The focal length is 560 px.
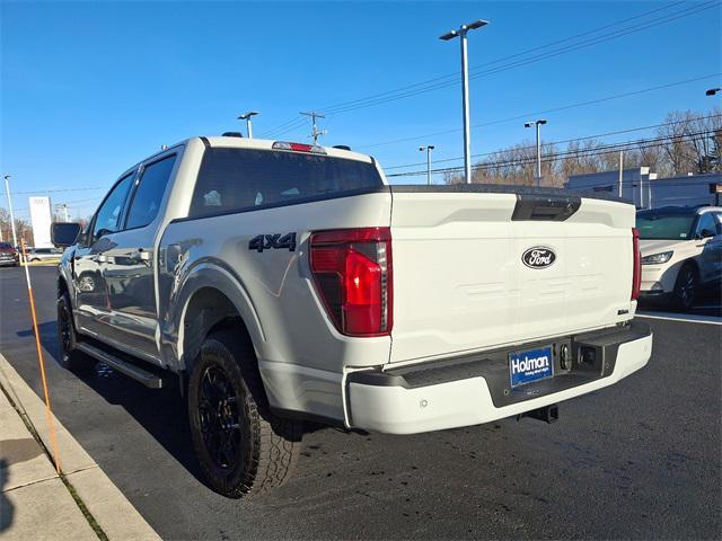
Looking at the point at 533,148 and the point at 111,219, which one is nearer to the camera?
the point at 111,219

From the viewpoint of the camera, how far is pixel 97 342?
19.2 feet

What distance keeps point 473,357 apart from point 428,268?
20.7 inches

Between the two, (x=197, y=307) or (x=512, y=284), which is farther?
(x=197, y=307)

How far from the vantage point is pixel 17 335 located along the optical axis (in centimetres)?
928

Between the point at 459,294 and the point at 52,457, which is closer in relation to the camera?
the point at 459,294

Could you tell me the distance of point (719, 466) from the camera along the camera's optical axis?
3.35m

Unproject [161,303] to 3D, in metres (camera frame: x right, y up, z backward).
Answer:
(-1.32, -0.22, -3.70)

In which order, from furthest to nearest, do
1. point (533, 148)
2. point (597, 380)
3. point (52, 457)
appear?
point (533, 148), point (52, 457), point (597, 380)

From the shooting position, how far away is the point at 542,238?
285cm

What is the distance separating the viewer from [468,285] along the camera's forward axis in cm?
258

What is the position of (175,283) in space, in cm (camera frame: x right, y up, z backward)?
(-116, -8, -348)

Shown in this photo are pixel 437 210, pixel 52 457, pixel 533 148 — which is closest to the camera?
pixel 437 210

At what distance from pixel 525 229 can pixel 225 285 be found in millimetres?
1577

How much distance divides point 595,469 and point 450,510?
3.39 ft

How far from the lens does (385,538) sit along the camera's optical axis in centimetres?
267

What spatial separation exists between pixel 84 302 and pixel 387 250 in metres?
4.22

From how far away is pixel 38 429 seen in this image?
432 centimetres

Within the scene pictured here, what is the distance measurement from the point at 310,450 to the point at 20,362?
202 inches

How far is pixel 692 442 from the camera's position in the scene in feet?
12.2

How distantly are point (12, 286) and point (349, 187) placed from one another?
766 inches

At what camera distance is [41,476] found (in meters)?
3.44

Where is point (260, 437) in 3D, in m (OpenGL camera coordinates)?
(-0.51, -0.85, -2.81)
